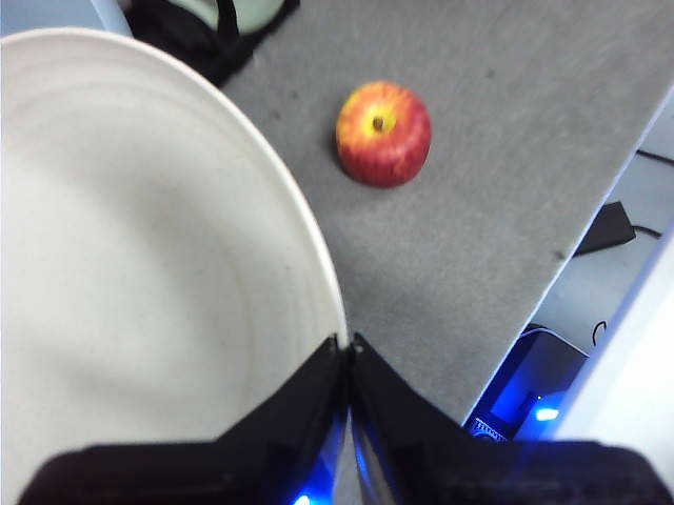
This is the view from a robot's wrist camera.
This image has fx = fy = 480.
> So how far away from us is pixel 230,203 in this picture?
16.0 cm
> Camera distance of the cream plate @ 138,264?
18.4 cm
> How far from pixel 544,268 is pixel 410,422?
30.7 cm
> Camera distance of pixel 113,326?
18.9 cm
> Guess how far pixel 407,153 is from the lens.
35.6 cm
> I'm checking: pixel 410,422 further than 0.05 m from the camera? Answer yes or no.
yes
